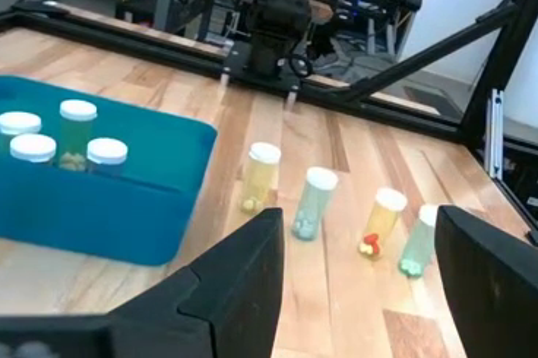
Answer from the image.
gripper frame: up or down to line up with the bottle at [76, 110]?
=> To aim directly at the bottle at [76, 110], the end effector must shift, in its own frame, down.
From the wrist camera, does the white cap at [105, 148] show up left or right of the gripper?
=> Left, as far as I can tell.
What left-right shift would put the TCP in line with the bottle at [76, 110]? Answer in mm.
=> Should be 210 millimetres left.
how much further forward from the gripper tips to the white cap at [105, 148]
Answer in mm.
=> The white cap at [105, 148]: 221 millimetres.
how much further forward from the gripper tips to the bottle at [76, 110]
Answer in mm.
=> 271 millimetres along the approach axis.
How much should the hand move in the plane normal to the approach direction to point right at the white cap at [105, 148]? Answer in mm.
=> Move the gripper 166 millimetres left and 62 millimetres down.
